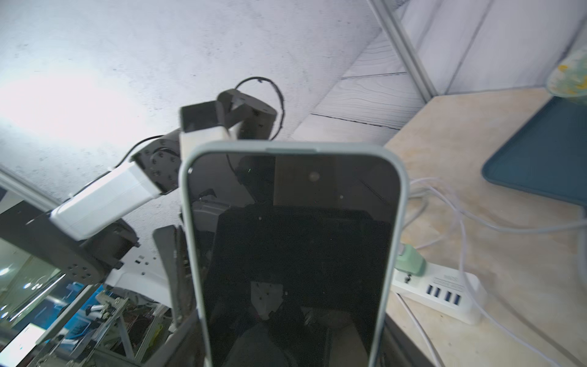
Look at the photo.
- In which lateral direction, left or right, does the white power strip at x=437, y=288 sit relative to the gripper?
- Right.
- The green charger at x=410, y=263: left or right of the hand?
- Right.
- Tell me the distance between the camera and the white power strip at x=437, y=288. Give it in millimetres.
- 266 mm.
